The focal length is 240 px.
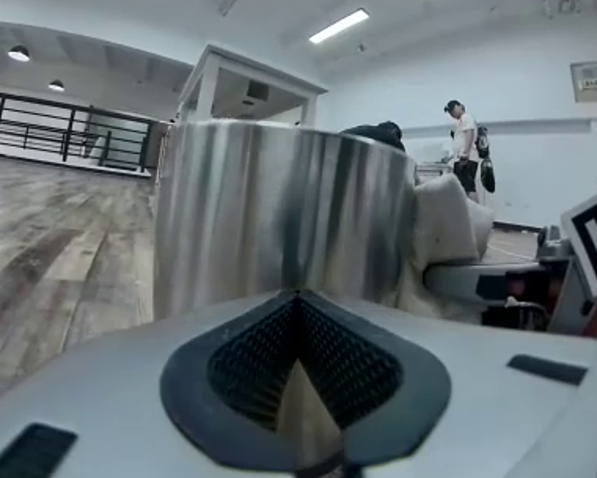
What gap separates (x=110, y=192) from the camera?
59.40 inches

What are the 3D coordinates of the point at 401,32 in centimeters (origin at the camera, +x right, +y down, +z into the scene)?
(189.5, -352.1, 295.9)

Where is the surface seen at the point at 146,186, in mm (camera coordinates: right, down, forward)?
(-1743, -533, 2392)

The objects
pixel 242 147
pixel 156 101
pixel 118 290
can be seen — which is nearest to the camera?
pixel 242 147

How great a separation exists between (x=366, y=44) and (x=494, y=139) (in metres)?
2.72

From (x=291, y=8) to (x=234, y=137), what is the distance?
478.5 cm

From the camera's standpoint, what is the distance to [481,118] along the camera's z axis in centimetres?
259.6

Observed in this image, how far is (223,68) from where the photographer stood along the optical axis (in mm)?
733

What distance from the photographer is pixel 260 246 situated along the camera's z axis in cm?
14.4

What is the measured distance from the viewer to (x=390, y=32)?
10.003 ft

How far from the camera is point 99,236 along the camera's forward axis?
657 mm

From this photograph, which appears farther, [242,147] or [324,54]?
[324,54]

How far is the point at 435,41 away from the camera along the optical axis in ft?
9.01

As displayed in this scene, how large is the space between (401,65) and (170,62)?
166.22 inches

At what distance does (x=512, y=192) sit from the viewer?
2.54 m

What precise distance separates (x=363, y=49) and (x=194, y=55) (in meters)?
3.13

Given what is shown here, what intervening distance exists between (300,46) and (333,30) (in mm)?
1582

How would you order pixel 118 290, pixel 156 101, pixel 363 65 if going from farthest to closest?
pixel 156 101, pixel 363 65, pixel 118 290

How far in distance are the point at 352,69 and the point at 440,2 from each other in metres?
2.35

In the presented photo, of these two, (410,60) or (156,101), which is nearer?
(410,60)

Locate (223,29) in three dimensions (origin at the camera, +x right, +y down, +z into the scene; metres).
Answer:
(-1.448, -3.892, 3.230)

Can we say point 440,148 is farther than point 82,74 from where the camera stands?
No

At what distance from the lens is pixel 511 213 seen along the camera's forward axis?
2.60m
